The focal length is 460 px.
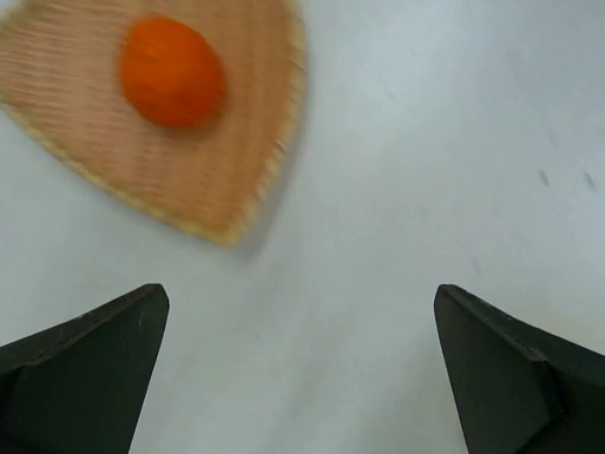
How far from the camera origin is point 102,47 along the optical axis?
0.336m

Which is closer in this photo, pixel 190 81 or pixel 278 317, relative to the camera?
pixel 190 81

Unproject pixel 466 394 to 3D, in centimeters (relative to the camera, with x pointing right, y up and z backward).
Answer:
(4.3, -4.4, -11.8)

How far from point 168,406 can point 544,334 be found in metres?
0.326

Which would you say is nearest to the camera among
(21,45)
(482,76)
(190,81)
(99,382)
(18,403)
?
(18,403)

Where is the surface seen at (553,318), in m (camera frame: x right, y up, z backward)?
(0.165, -0.061, -0.295)

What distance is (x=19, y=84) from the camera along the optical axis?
326 mm

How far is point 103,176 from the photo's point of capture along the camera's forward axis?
0.325m

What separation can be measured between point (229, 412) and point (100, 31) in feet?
0.966

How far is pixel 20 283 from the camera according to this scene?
38.4cm

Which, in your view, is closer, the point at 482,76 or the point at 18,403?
the point at 18,403

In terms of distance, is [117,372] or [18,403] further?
[117,372]

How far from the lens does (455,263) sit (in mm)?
307

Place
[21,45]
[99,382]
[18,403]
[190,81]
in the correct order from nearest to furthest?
[18,403]
[99,382]
[190,81]
[21,45]

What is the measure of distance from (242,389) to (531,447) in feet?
0.940

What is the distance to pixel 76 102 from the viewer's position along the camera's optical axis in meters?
0.334

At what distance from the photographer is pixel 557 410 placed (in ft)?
0.243

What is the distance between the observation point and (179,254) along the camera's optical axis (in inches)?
13.80

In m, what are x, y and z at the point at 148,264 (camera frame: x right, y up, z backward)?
(-0.119, -0.029, -0.357)

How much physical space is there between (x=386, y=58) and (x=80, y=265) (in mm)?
282

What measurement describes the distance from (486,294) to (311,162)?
15.0 cm

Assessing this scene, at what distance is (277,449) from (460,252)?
7.78 inches

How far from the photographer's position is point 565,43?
289 mm
